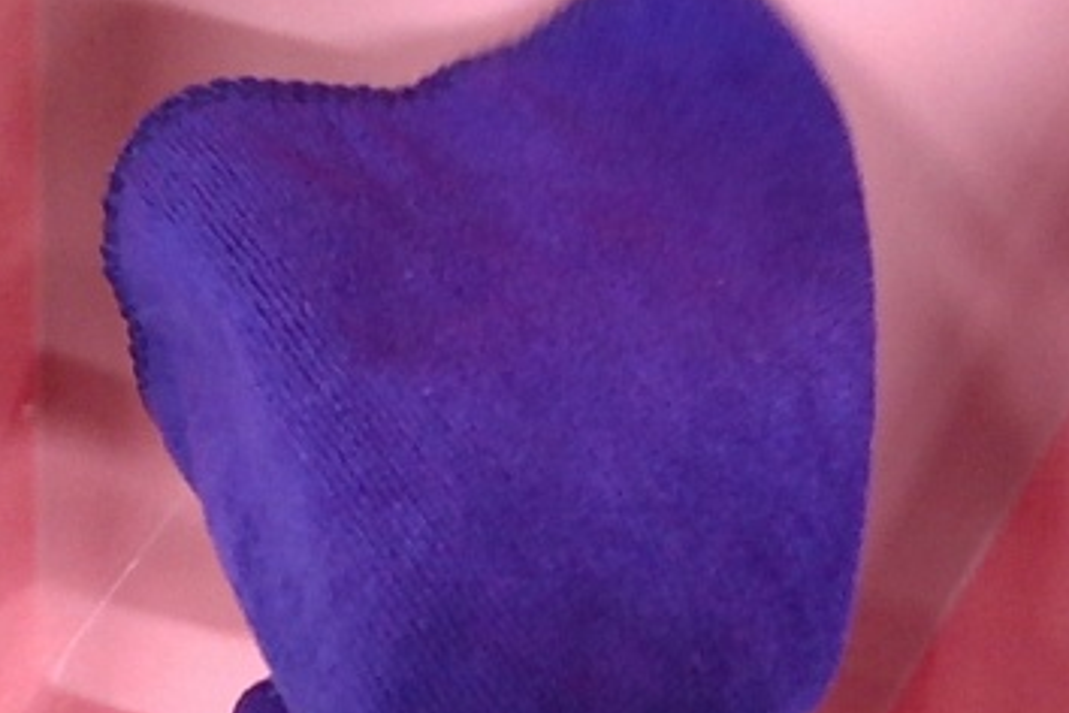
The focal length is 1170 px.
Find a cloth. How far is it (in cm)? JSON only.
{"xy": [499, 336], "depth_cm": 16.0}
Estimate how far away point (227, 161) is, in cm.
16.2
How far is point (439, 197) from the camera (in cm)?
17.6
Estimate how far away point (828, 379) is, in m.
0.172
